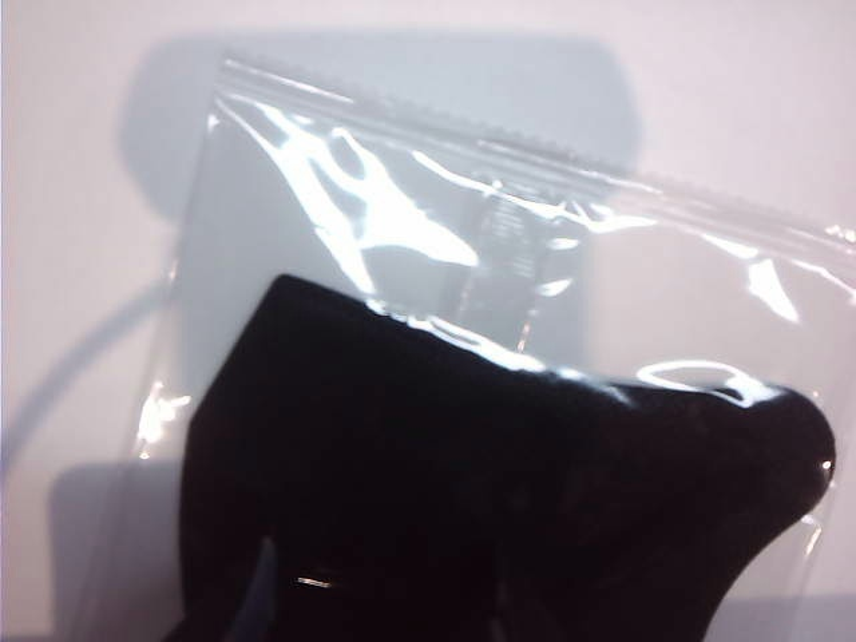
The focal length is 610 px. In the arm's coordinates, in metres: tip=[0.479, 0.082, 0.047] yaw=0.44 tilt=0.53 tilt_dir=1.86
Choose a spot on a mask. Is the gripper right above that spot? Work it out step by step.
Mask: at (495, 494)
Spot straight below the gripper: (379, 547)
Offset right in the picture ≈ 0.019 m
Offset up in the picture ≈ 0.009 m
Picture right, in the arm's axes = (cos(yaw), sin(yaw)) = (cos(0.44), sin(0.44)) = (0.905, 0.426)
Picture up, in the arm's axes = (-sin(yaw), cos(yaw)) = (-0.426, 0.905)
Move = offset right × picture right + offset up × picture up = 0.019 × (0.905, 0.426) + 0.009 × (-0.426, 0.905) = (0.013, 0.016) m
New position = tip + move = (0.479, 0.082) + (0.013, 0.016) = (0.492, 0.098) m
Distance to move = √(0.013² + 0.016²) = 0.021 m
Lined up (within 0.02 m)? 0.021 ≥ 0.02, so no
